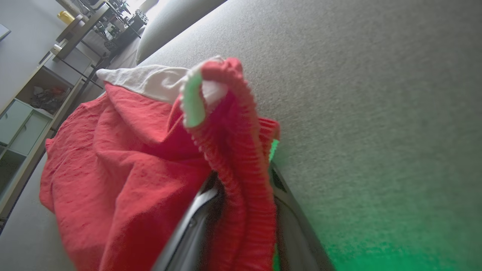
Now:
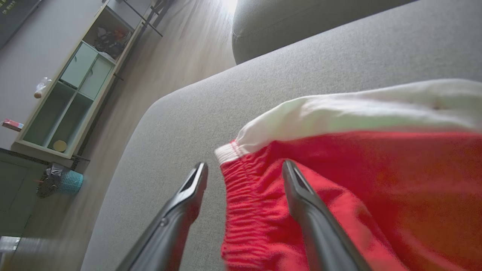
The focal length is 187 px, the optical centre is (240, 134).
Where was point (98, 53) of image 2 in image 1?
[33, 109]
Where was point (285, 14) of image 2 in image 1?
[168, 36]
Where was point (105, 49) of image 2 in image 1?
[42, 106]
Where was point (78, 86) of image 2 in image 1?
[8, 142]
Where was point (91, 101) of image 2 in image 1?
[23, 156]
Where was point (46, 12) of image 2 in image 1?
out of view
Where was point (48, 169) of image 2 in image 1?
out of view
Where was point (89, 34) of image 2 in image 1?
[23, 92]
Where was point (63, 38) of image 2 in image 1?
out of view
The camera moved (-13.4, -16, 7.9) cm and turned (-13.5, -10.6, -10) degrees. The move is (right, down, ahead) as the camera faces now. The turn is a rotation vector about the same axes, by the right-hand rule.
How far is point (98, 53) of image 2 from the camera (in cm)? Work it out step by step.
Match in image 1: (33, 109)
Lens distortion: too large to triangulate
Depth ~ 160.8 cm
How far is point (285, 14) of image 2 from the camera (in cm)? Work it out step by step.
Match in image 1: (168, 36)
Lens distortion: small
With the camera's turn undone = (168, 36) rotated by (13.5, 10.6, 10) degrees = (220, -33)
Shift in x = 220 - 285 = -65 px
Pixels from centre = 220 - 240 = -20 px
Depth = (focal length * move right - pixels from centre * move ahead) / shift = (187 * (-13.4) - (-20) * 7.9) / (-65) = (-2505.8 - (-158)) / (-65) = -2347.8 / (-65) = 36.1 cm
